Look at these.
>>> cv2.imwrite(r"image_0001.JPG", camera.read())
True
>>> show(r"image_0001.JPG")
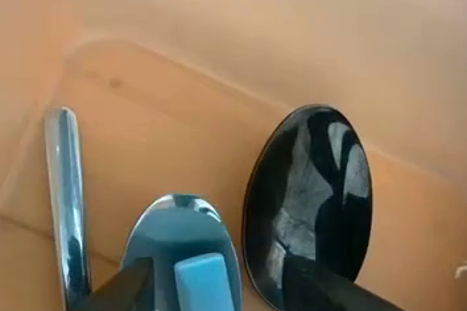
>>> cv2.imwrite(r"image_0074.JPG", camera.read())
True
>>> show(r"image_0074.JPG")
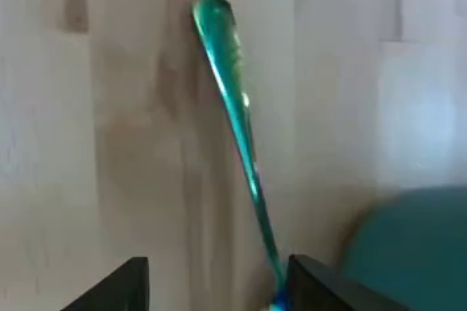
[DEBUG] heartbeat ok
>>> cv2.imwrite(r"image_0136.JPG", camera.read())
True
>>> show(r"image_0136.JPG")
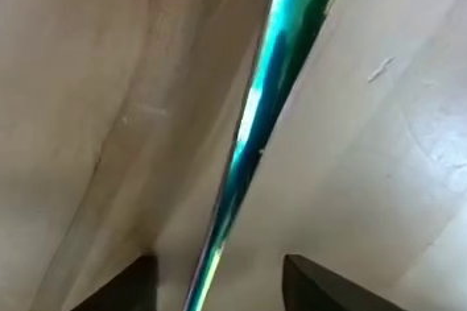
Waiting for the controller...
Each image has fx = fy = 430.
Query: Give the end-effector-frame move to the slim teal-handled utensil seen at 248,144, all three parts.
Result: Right 0.3 centimetres, up 3.6 centimetres and back 0.2 centimetres
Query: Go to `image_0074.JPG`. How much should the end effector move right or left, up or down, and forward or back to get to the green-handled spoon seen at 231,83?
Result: Right 0.8 centimetres, up 4.2 centimetres and forward 8.8 centimetres
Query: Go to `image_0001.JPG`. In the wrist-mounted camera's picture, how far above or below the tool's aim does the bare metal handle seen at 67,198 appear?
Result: Up 1.2 centimetres
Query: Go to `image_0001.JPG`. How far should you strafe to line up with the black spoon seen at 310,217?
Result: Right 2.8 centimetres
